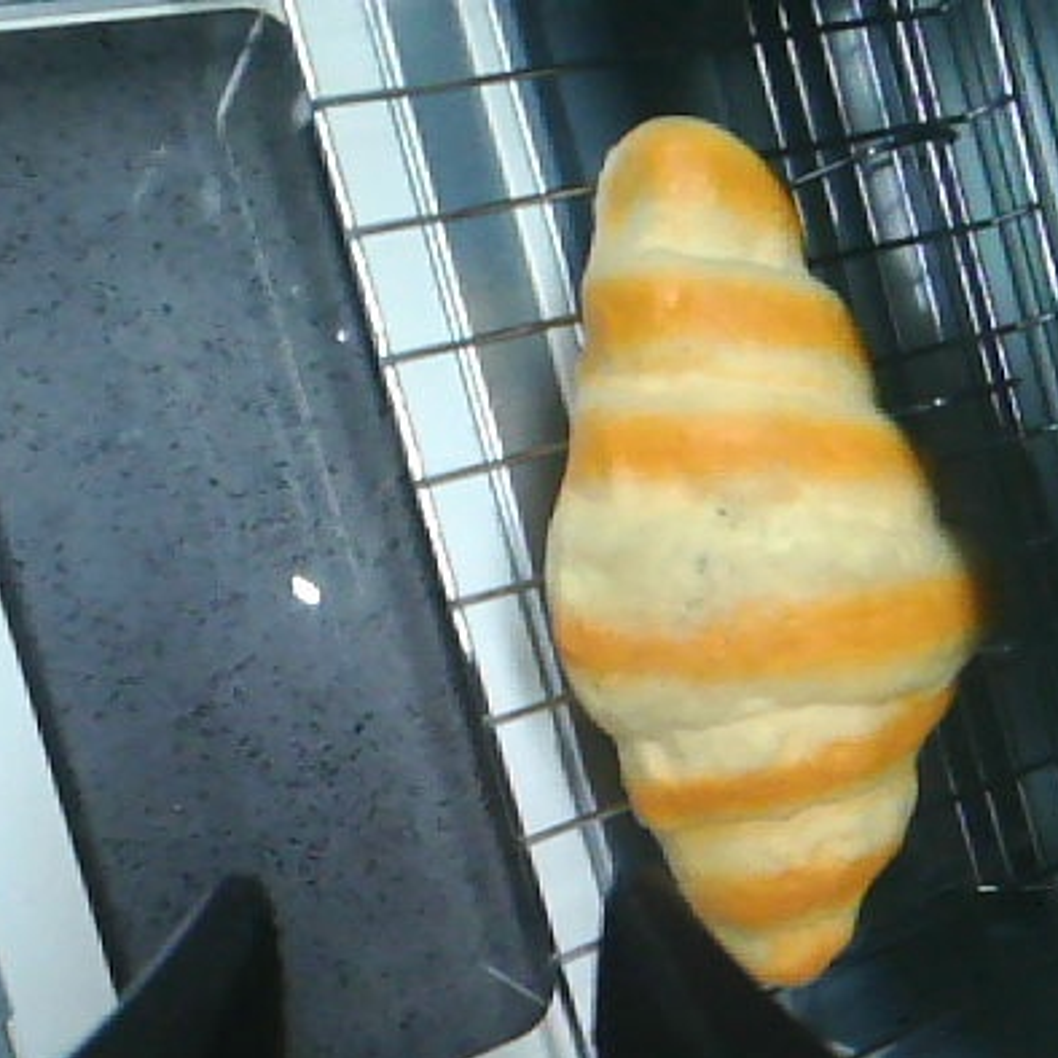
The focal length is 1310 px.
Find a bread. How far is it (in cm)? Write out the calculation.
Position in the image: (763, 589)
Opposite edges: (591, 255), (888, 864)
Size in pixels = √((888 - 591)² + (864 - 255)²) = 678 px
Actual size ≈ 11.8 cm
Distance from the camera = focal length × actual size / size in pixels = 1310 × 11.8 / 678 = 22.8 cm
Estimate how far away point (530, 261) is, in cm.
28.2
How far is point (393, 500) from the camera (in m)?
0.310
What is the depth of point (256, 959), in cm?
10.5
